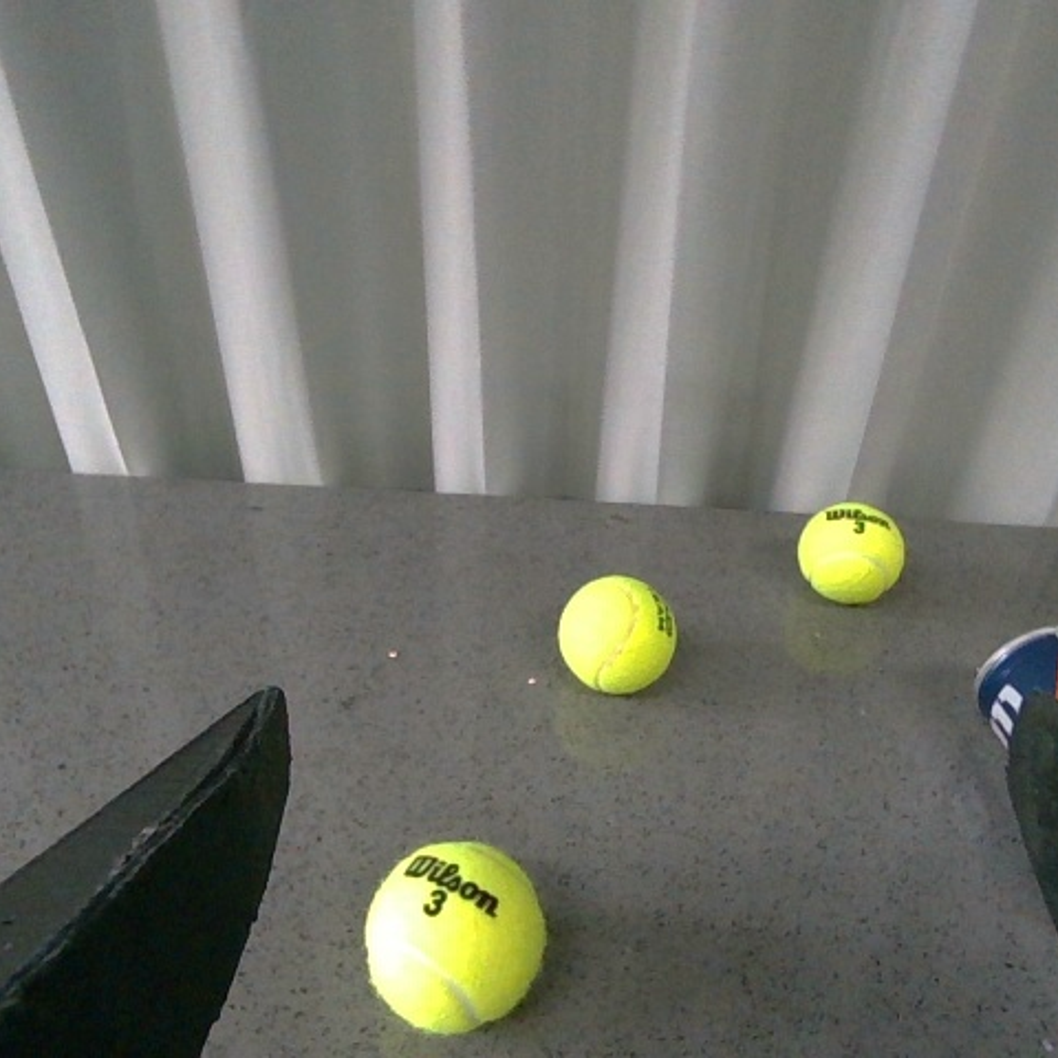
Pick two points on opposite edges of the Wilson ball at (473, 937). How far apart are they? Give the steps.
Physical span ≈ 6.9 cm
Endpoints: (364, 937), (547, 937)
Span in the image = 547 - 364 = 183 px
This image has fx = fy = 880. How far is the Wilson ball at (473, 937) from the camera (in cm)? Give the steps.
Distance = focal length * physical span / span in the image = 880 * 6.9 / 183 = 33.2 cm
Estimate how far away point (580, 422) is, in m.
0.703
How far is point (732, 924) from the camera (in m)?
0.386
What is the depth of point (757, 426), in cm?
70.1
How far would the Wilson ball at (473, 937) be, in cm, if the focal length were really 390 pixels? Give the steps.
Distance = focal length * physical span / span in the image = 390 * 6.9 / 183 = 14.7 cm
